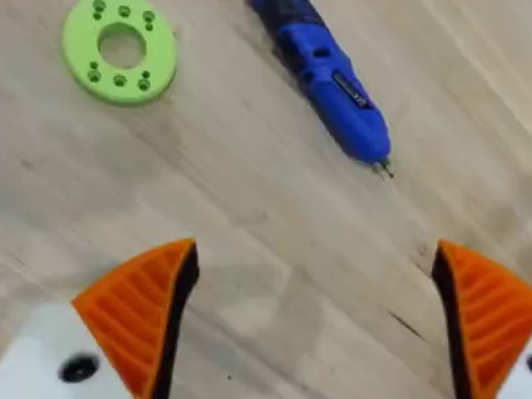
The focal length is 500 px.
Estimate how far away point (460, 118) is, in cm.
55.6
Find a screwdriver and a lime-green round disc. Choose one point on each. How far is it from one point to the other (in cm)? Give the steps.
Screwdriver: pixel (316, 60), depth ≈ 44.5 cm
Lime-green round disc: pixel (126, 87), depth ≈ 40.7 cm
Offset in the image plane ≈ 16.1 cm
Depth offset = 44.5 − 40.7 = 3.8 cm
Distance = √(offset in the image plane² + depth offset²) = √(16.1² + 3.8²) = 16.5 cm
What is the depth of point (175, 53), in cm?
42.2
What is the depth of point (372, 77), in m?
0.514
